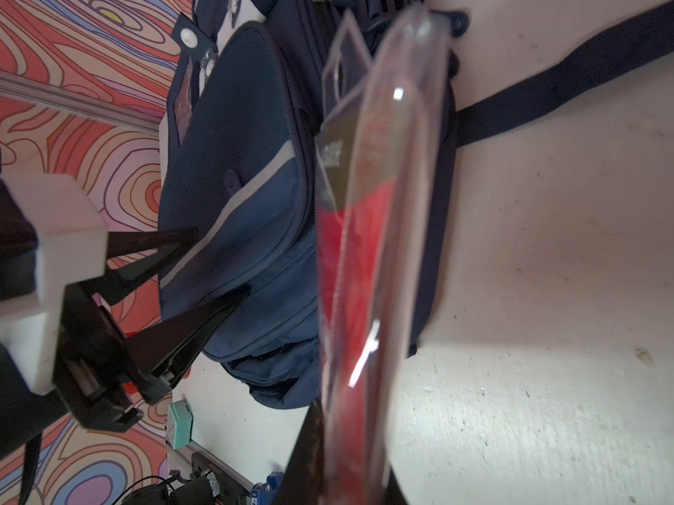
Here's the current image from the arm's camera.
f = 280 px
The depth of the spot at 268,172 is 18.4cm.
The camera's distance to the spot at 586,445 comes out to 15.1cm.
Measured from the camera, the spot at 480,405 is 18.9cm away.
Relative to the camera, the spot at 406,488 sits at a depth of 22.7cm.
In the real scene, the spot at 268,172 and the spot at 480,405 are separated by 20.3cm, point to point.
